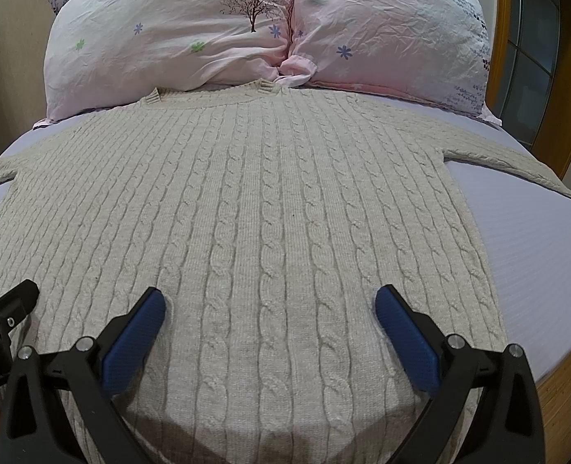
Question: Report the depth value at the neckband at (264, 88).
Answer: 33.6 cm

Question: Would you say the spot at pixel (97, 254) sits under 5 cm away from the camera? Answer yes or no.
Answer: no

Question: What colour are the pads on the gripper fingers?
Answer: The pads on the gripper fingers are dark blue.

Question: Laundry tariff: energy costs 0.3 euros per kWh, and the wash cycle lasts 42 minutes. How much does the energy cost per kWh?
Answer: The energy costs 0.3 euros per kWh.

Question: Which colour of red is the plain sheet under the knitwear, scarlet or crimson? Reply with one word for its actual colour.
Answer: Lavender

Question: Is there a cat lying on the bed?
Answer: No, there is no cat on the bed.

